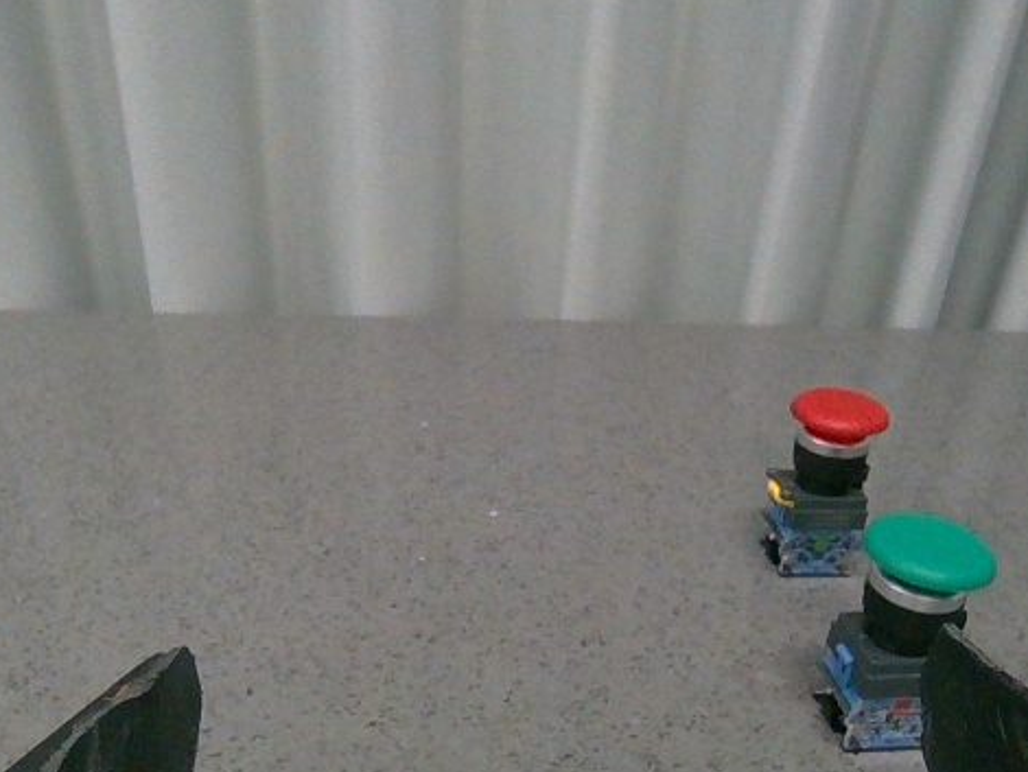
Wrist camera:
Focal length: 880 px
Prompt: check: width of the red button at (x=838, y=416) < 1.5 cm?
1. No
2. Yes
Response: 1

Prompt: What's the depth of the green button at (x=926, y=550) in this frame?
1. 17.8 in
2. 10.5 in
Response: 2

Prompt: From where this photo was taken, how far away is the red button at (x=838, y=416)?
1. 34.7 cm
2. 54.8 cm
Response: 1

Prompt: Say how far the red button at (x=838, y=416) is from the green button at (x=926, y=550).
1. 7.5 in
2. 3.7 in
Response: 2

